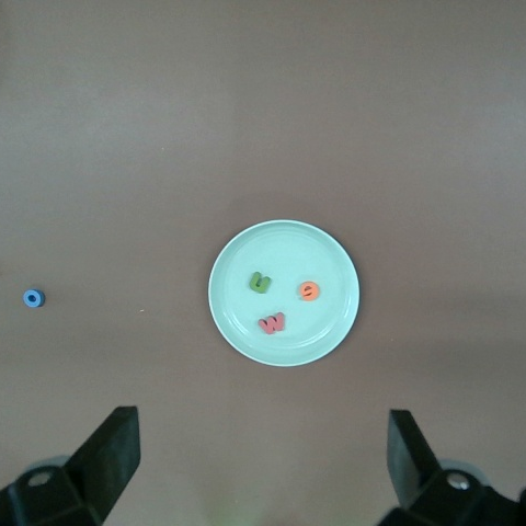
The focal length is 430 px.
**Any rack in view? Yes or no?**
No.

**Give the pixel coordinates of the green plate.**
(328,330)

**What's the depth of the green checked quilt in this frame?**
Green checked quilt not visible.

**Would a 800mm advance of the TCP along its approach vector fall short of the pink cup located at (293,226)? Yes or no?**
Not in the image.

